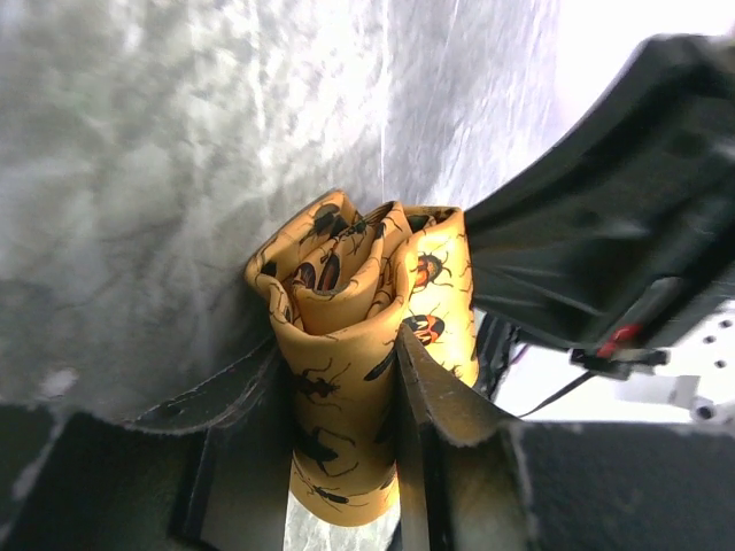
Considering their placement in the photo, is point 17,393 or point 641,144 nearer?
point 17,393

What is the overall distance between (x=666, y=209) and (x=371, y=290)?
0.090 m

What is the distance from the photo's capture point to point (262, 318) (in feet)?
0.457

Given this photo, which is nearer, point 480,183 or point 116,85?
point 116,85

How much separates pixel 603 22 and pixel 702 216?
1.756 feet

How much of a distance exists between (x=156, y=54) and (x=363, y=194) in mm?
98

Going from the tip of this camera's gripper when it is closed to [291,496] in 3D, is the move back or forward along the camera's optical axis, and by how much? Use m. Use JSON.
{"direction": "forward", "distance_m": 0.023}

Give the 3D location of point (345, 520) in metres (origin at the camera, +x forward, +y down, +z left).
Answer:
(0.130, 0.071, 0.006)

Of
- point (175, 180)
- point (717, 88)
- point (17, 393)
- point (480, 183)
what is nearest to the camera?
point (17, 393)

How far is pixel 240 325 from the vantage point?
0.131 metres

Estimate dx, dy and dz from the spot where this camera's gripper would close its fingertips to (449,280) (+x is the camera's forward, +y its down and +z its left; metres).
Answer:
(0.003, -0.017, -0.034)

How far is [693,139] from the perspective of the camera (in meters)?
0.115

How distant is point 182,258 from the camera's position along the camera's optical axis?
10.9 centimetres

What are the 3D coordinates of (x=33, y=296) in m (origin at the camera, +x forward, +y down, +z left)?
(0.081, 0.003, 0.061)

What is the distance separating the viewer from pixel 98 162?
8.7cm

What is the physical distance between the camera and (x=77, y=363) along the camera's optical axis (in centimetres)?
9.1

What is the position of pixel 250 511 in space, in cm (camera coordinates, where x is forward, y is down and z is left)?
(8.4, 4.4, 2.2)

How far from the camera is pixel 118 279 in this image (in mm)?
95

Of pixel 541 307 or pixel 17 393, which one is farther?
pixel 541 307

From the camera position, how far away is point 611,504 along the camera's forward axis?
0.030 metres

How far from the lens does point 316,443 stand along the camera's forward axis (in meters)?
0.115

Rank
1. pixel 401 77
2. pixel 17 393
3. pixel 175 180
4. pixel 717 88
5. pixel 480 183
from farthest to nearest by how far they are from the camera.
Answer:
pixel 480 183 → pixel 401 77 → pixel 717 88 → pixel 175 180 → pixel 17 393

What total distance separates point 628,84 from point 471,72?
0.472 feet

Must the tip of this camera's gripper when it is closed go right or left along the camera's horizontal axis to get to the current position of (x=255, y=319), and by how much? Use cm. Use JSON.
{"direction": "left", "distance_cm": 2.8}

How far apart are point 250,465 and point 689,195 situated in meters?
0.133

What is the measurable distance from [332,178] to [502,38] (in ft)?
0.766

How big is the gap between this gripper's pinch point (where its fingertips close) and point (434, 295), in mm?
31
